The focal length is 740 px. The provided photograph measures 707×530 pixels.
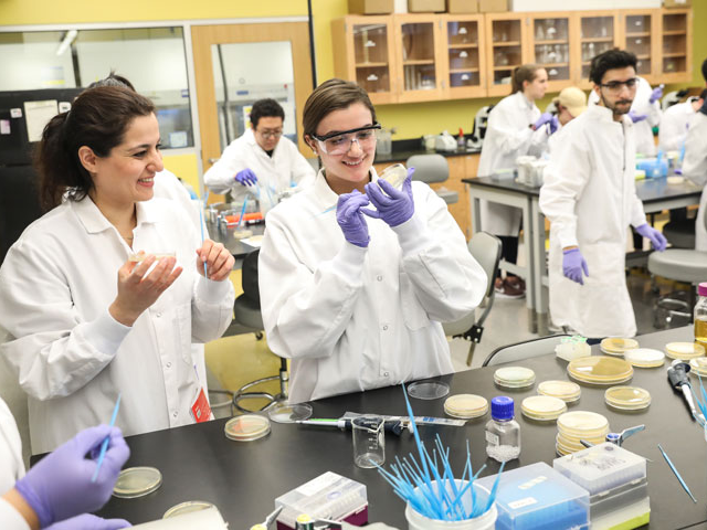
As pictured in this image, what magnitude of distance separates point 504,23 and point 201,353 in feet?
20.3

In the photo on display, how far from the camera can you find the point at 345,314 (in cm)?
185

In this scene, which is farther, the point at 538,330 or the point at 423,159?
the point at 423,159

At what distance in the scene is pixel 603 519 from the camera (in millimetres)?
1190

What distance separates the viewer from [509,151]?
5.96 m

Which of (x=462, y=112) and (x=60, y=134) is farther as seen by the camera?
(x=462, y=112)

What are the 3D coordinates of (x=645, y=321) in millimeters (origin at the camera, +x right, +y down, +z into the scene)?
(1910, 372, 4829)

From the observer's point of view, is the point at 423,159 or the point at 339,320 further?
the point at 423,159

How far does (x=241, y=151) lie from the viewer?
5032 mm

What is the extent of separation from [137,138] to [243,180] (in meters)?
2.75

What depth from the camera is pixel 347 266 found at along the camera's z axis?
182cm

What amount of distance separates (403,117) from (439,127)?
1.42 ft

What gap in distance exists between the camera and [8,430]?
1.10m

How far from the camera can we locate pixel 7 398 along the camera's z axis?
6.31 feet

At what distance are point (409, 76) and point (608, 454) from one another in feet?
21.1

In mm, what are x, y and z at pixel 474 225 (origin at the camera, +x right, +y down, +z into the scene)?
(911, -296, 5565)

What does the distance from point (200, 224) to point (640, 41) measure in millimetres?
6930

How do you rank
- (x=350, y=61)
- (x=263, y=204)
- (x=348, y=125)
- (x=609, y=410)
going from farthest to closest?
(x=350, y=61)
(x=263, y=204)
(x=348, y=125)
(x=609, y=410)

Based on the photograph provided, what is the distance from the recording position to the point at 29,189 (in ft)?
18.9

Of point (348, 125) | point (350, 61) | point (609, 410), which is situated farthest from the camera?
point (350, 61)

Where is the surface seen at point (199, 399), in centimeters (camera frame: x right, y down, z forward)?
(-42, 36, 200)

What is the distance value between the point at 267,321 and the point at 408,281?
39cm

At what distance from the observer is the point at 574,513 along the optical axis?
3.79ft
